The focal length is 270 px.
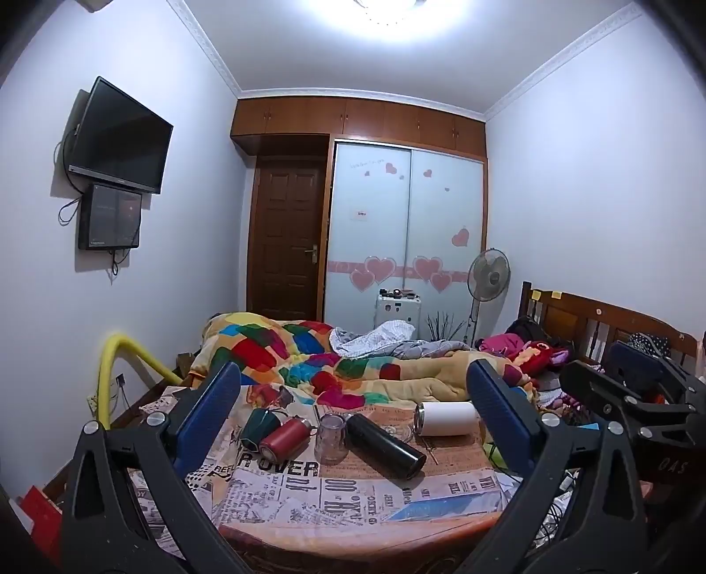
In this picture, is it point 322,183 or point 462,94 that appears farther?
point 322,183

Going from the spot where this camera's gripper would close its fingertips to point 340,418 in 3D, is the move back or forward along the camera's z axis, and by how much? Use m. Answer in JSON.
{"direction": "forward", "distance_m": 0.382}

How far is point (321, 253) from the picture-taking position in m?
2.380

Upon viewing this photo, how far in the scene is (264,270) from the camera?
118.67 inches

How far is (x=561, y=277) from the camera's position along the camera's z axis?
52.98 inches

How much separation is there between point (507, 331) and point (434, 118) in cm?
206.8

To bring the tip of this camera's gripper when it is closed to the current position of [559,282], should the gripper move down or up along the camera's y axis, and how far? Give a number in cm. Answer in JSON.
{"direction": "up", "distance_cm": 5.0}

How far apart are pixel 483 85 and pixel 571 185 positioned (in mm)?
1218

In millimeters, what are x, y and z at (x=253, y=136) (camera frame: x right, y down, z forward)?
(-981, -1451, 2248)

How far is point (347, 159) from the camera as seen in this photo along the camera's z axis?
231.3 centimetres

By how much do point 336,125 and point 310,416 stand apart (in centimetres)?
239.6

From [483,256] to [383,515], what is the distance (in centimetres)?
195.1

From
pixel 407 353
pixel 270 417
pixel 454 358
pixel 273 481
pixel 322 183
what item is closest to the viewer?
pixel 273 481

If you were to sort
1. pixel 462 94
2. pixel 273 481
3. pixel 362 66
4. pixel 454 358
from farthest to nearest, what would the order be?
pixel 462 94 > pixel 362 66 > pixel 454 358 > pixel 273 481

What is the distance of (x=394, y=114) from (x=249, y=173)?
5.785 ft

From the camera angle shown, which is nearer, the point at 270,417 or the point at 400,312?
the point at 270,417

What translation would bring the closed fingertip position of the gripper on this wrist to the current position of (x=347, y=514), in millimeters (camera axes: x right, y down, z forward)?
(-11, 356, 207)

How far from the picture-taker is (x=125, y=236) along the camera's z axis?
3.205 feet

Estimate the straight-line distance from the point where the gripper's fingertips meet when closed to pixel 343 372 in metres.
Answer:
0.968

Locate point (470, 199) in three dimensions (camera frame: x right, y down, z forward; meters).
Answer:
(1.133, -0.830, 2.378)

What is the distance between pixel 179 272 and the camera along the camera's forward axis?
167.4 cm

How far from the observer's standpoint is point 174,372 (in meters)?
1.563

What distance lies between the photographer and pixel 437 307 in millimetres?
2480

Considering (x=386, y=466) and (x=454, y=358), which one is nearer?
(x=386, y=466)

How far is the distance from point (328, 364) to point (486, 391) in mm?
1039

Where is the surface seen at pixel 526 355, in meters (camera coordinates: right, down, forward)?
(0.860, 0.351, 1.122)

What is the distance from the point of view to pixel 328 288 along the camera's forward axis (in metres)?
2.458
